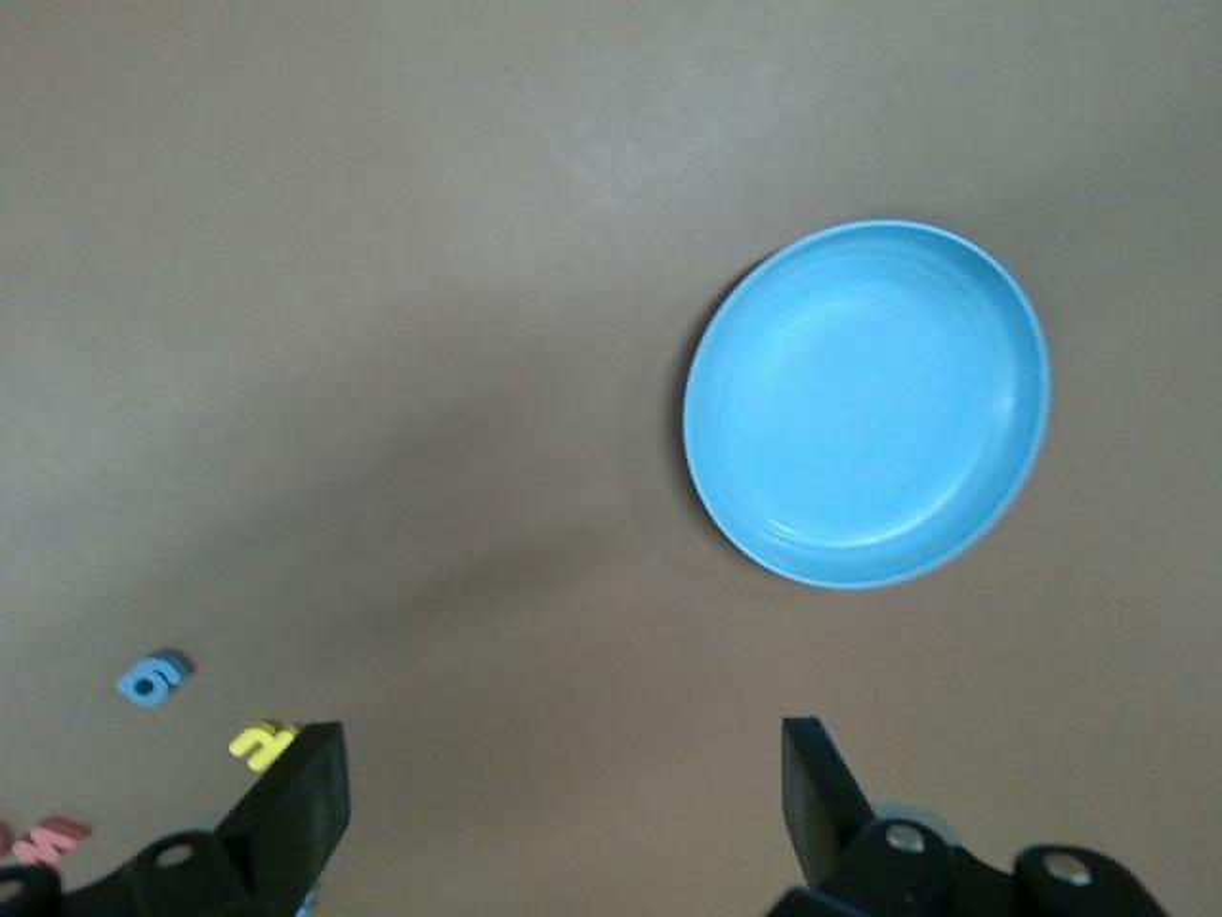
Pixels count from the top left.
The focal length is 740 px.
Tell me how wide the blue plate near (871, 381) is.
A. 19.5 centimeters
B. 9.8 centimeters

A

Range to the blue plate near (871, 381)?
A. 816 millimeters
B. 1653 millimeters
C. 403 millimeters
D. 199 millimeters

C

